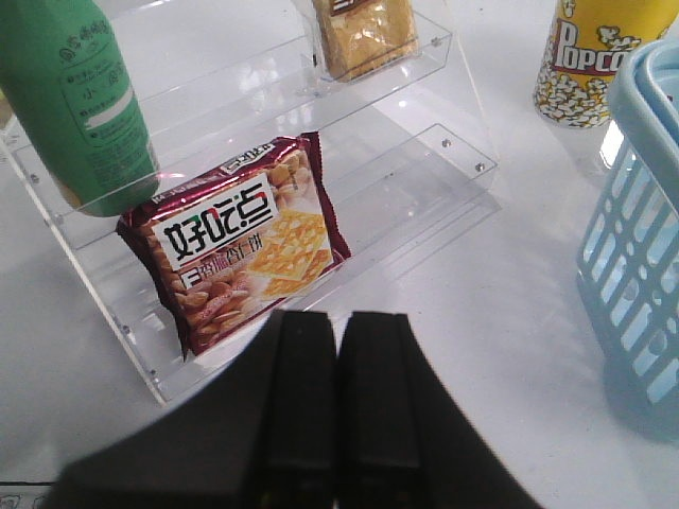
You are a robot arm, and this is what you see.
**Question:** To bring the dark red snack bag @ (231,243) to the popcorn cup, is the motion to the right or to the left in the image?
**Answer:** right

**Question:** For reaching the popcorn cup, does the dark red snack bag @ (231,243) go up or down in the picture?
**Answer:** up

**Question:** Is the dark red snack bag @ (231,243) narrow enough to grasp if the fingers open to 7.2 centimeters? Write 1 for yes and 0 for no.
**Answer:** 0

